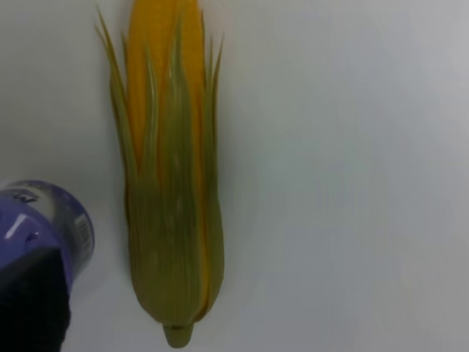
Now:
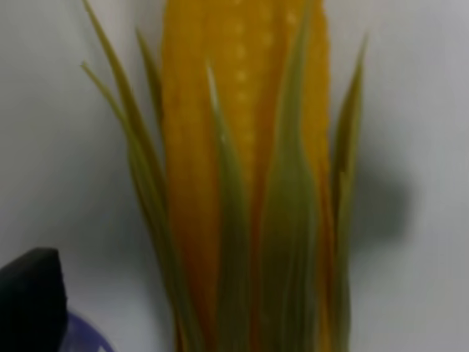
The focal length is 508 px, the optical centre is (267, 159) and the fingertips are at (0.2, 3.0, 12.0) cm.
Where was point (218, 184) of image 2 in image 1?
[146, 83]
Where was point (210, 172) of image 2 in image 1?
[143, 79]
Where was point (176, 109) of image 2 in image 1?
[132, 53]
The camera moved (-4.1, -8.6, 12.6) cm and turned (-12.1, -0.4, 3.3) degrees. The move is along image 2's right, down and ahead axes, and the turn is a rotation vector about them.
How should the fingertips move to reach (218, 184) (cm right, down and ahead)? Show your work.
Same point in image 1: (146, 83)
Lens distortion: small
With the camera's turn undone = (146, 83) rotated by (12.1, 0.4, -3.3) degrees = (136, -24)
Shift in y = -24 - 184 = -208 px
Pixels from centre = -24 - 159 = -183 px
Depth = (focal length * move down - pixels from centre * move ahead) / shift = (508 * (-8.6) - (-183) * 12.6) / (-208) = (-4368.8 - (-2305.8)) / (-208) = -2063 / (-208) = 9.9 cm
Right of the camera = (x - centre x) * depth / focal length = (218 - 267) * 9.9 / 508 = -1.0 cm
Down from the camera = (y - centre y) * depth / focal length = (184 - 159) * 9.9 / 508 = 0.5 cm
Offset = (right, down, depth) - fingertips = (-1.0, 0.5, 9.9) - (0.2, 3.0, 12.0) = (-1.2, -2.5, -2.1) cm
Is that point where the fingertips would close? no
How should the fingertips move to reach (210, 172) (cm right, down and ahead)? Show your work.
Same point in image 1: (143, 79)
Lens distortion: small
With the camera's turn undone = (143, 79) rotated by (12.1, 0.4, -3.3) degrees = (132, -28)
Shift in y = -28 - 172 = -200 px
Pixels from centre = -28 - 159 = -187 px
Depth = (focal length * move down - pixels from centre * move ahead) / shift = (508 * (-8.6) - (-187) * 12.6) / (-200) = (-4368.8 - (-2356.2)) / (-200) = -2012.6 / (-200) = 10.1 cm
Right of the camera = (x - centre x) * depth / focal length = (210 - 267) * 10.1 / 508 = -1.1 cm
Down from the camera = (y - centre y) * depth / focal length = (172 - 159) * 10.1 / 508 = 0.3 cm
Offset = (right, down, depth) - fingertips = (-1.1, 0.3, 10.1) - (0.2, 3.0, 12.0) = (-1.3, -2.7, -1.9) cm
Is that point where the fingertips would close? no
